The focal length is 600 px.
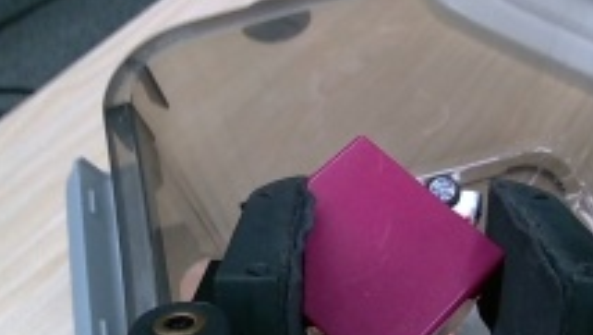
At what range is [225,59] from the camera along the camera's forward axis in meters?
0.253

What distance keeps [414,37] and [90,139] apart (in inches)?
8.65

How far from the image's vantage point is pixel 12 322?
323 millimetres

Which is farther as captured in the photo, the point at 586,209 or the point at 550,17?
the point at 586,209

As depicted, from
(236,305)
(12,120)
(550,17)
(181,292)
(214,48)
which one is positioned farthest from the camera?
(12,120)

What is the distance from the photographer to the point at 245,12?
0.247 meters

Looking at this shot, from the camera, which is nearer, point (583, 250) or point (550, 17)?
point (583, 250)

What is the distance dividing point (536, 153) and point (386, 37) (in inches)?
5.14

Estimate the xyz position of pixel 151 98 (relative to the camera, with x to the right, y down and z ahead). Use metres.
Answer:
(-0.055, -0.026, 0.239)

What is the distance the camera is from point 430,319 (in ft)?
0.305

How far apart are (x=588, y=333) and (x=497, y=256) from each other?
1.11 inches

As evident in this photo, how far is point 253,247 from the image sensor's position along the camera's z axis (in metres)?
0.084

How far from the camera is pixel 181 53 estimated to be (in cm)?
24.3

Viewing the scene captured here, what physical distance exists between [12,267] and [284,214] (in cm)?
29.6

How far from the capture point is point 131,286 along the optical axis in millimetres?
182

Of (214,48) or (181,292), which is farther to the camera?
(214,48)

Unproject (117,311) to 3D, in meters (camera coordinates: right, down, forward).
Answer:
(-0.059, 0.048, 0.203)

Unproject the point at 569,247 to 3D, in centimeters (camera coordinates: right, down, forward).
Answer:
(3.8, 1.1, 7.9)

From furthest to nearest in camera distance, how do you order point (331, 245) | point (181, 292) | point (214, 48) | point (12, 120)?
1. point (12, 120)
2. point (214, 48)
3. point (181, 292)
4. point (331, 245)

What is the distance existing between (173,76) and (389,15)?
0.311ft

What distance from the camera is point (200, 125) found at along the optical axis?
0.878 feet

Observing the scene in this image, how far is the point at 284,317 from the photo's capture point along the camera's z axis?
0.250 feet

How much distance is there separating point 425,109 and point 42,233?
23.4cm
